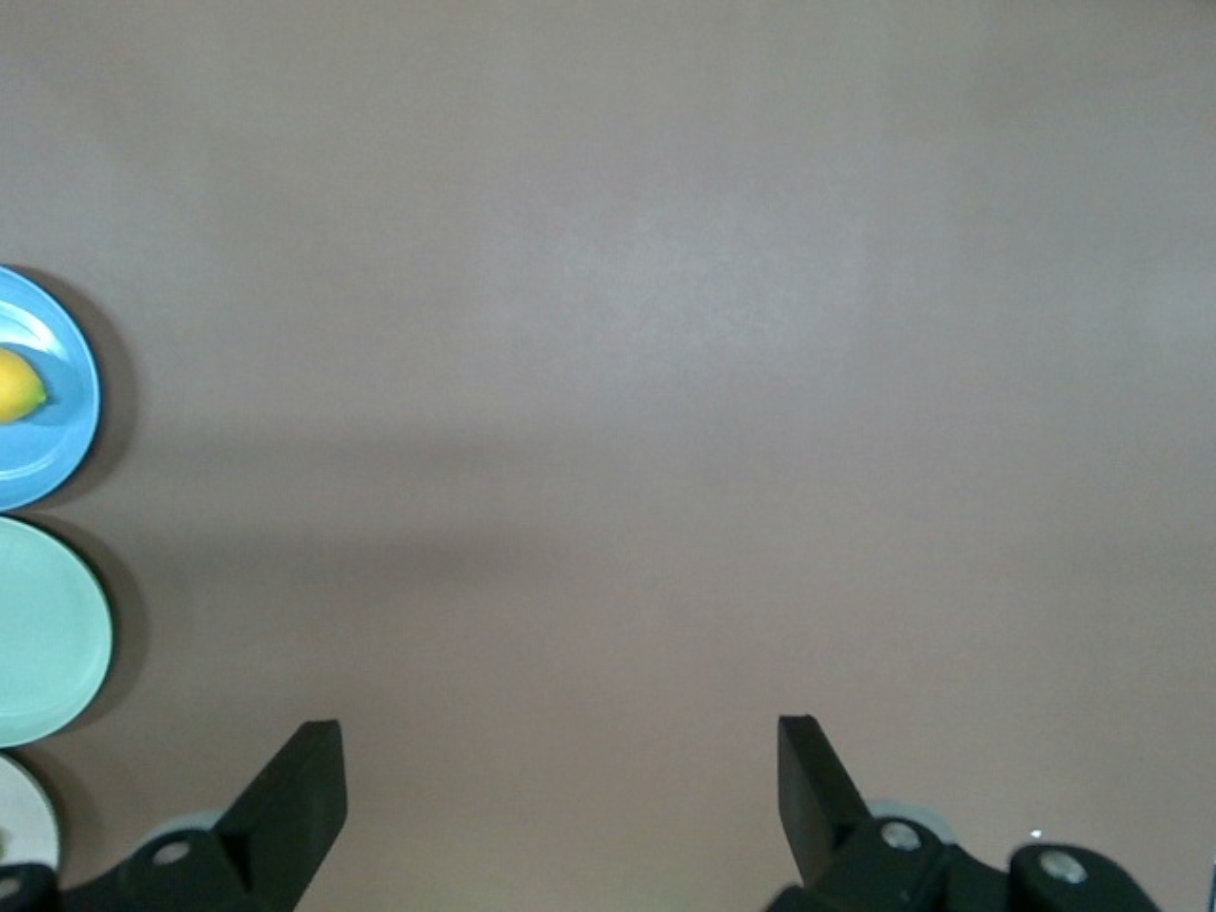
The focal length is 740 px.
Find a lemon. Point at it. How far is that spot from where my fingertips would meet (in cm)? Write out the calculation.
Where the fingertips would meet: pixel (564, 726), depth ≈ 16.4 cm
Lemon: pixel (18, 386), depth ≈ 54.9 cm
Forward = object depth - fingertip depth = 54.9 - 16.4 = 38.5 cm
Right of the fingertips ≈ -43.8 cm
Down from the fingertips ≈ -11.4 cm
Straight-line distance = √(forward² + right² + down²) = √(38.5² + (-43.8)² + (-11.4)²) = 59.4 cm
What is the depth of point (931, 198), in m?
0.612
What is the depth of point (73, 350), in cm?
57.6
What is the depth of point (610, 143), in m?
0.588
